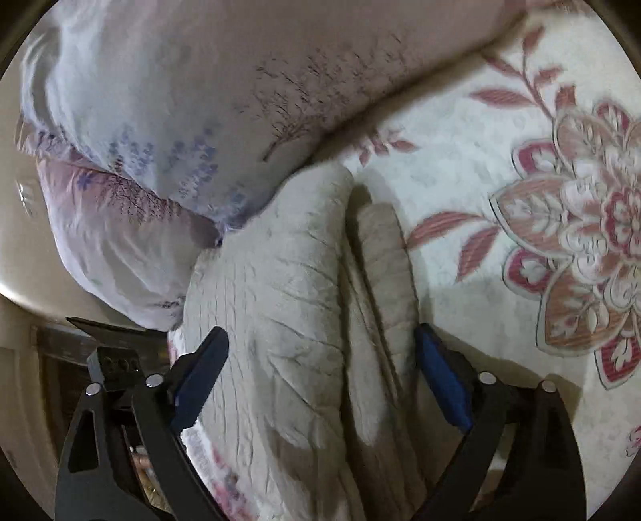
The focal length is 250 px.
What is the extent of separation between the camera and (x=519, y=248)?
0.264ft

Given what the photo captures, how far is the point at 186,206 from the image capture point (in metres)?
0.237

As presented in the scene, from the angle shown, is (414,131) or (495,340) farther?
(414,131)

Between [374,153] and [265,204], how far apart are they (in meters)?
0.132

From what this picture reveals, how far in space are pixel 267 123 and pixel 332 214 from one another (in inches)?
3.32

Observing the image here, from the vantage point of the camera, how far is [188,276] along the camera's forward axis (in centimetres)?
31.8

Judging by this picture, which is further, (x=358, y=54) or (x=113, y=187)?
(x=113, y=187)

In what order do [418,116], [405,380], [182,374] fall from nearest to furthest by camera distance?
[182,374]
[405,380]
[418,116]

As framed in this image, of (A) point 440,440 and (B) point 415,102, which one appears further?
(B) point 415,102

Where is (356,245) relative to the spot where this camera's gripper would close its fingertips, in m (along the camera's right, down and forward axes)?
(0.021, -0.046, 0.011)

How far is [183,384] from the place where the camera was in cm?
7.1

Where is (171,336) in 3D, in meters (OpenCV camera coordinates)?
(-0.422, 0.214, 0.594)

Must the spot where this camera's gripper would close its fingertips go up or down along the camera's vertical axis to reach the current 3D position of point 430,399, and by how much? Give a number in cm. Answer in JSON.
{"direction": "down", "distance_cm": 3.0}

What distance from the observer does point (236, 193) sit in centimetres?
22.2

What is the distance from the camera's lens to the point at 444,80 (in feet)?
0.366

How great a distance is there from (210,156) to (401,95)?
15.2 centimetres

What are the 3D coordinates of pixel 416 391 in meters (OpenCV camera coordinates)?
(0.049, 0.064, 0.103)

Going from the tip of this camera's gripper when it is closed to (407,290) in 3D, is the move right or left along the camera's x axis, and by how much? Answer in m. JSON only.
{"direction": "right", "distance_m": 0.043}

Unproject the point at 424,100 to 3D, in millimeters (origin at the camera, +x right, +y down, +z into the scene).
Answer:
(69, -106, 124)

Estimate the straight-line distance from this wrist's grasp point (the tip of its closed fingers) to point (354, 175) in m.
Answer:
0.109

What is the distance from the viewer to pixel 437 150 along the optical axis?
0.384 ft

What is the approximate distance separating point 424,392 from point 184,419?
0.349 ft

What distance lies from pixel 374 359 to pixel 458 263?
0.198ft

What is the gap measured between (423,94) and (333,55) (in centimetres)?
6.5

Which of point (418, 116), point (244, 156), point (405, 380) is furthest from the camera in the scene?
point (244, 156)

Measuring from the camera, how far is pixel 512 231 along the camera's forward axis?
84 millimetres

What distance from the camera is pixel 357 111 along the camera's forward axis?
16.0 cm
